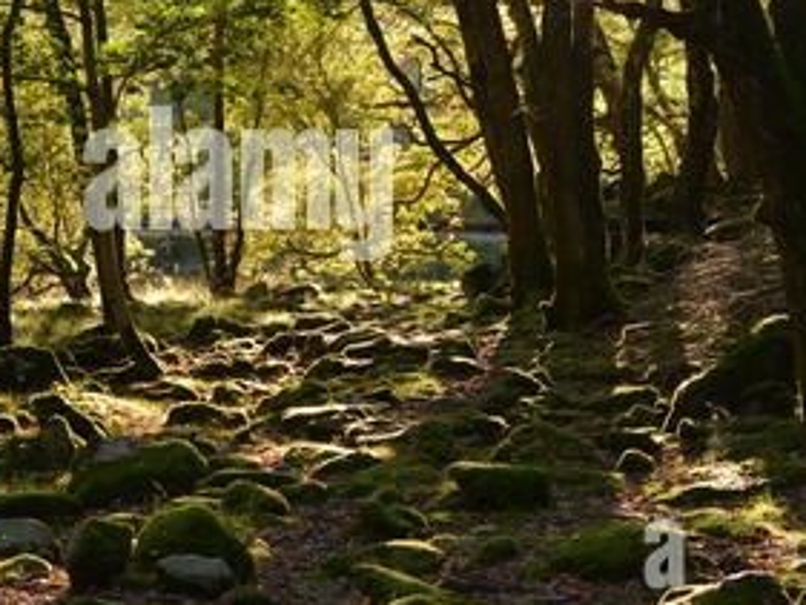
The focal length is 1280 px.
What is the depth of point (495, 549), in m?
8.30
